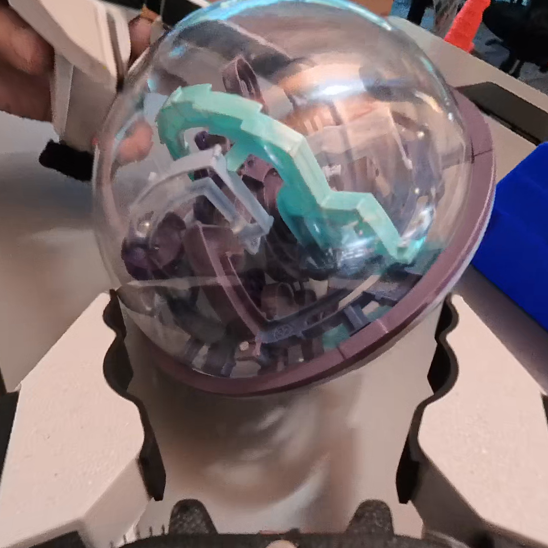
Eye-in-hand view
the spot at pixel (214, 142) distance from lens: 0.110 m
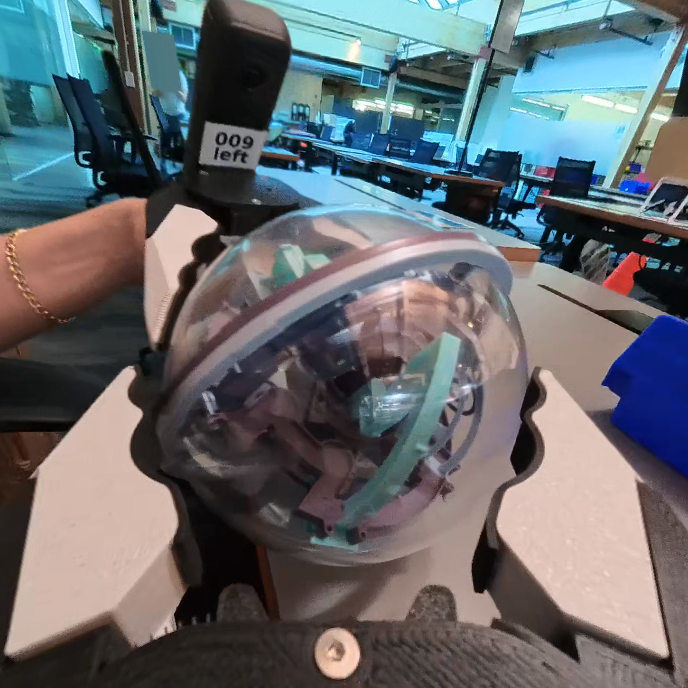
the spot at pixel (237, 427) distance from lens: 0.115 m
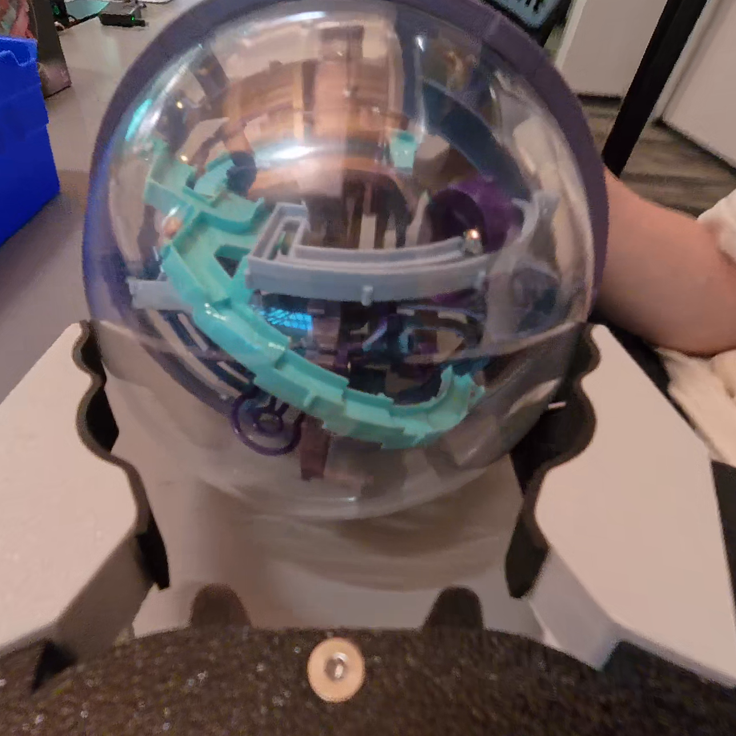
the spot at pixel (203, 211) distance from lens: 0.103 m
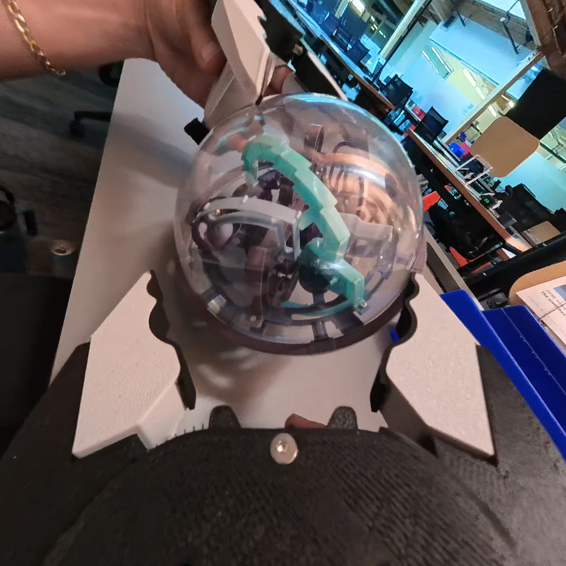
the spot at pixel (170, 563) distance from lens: 0.037 m
